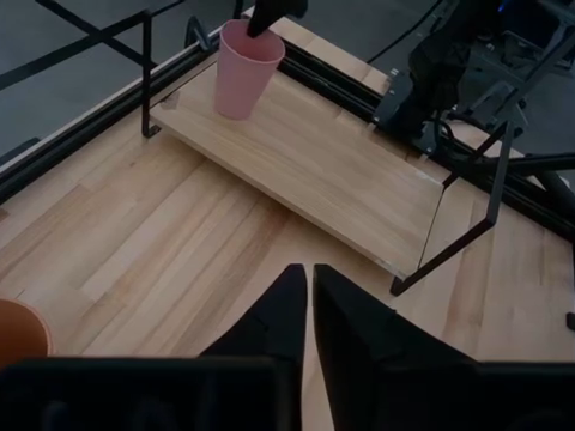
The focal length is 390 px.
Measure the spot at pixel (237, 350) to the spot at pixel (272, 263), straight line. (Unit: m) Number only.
0.426
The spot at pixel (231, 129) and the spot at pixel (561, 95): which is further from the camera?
spot at pixel (561, 95)
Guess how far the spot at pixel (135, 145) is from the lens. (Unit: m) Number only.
0.522
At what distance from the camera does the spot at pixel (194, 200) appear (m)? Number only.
0.501
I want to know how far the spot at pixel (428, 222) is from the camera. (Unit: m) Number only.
0.551
